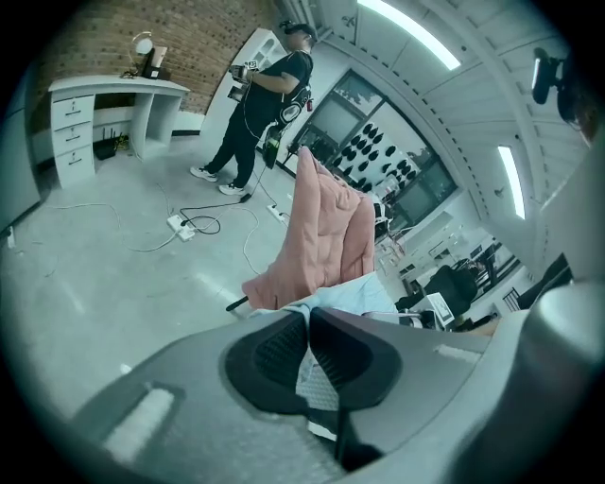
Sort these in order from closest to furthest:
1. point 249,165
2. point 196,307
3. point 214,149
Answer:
point 196,307, point 249,165, point 214,149

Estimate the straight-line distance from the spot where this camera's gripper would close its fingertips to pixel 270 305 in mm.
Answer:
397

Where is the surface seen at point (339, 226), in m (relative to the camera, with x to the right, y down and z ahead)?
(0.158, -0.046, 0.640)

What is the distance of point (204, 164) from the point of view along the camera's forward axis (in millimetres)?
1401

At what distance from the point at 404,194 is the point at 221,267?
145.98 inches

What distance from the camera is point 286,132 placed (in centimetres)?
249.2

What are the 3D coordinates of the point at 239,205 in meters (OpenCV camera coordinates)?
(-0.665, -0.313, 1.355)

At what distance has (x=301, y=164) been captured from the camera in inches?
12.50

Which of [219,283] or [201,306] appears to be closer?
[201,306]

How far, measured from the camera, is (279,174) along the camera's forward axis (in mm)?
2567

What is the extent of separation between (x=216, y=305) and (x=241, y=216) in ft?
2.770

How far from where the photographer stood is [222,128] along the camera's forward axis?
1637 mm

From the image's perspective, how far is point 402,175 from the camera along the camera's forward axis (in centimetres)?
272.0

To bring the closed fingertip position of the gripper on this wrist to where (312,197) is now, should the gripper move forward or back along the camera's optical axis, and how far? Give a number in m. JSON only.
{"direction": "forward", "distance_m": 0.210}

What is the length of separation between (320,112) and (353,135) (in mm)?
840

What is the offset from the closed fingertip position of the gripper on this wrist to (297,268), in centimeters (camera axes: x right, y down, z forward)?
(-2.6, 2.1, 21.2)

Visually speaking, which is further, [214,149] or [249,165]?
[214,149]

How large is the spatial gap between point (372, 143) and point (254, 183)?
258.6cm

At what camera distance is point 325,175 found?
440 millimetres

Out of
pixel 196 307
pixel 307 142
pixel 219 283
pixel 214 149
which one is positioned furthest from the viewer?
pixel 307 142

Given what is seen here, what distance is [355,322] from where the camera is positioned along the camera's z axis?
0.077 m

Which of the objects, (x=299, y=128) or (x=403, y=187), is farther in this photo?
(x=403, y=187)

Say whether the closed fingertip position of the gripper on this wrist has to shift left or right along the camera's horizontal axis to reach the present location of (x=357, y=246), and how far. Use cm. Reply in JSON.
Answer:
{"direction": "right", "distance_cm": 27.6}

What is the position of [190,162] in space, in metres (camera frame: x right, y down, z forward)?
(-1.315, -0.853, 1.264)

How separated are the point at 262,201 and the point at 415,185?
3.340m

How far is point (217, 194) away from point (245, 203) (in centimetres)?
29.6

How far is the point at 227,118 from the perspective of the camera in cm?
155.9
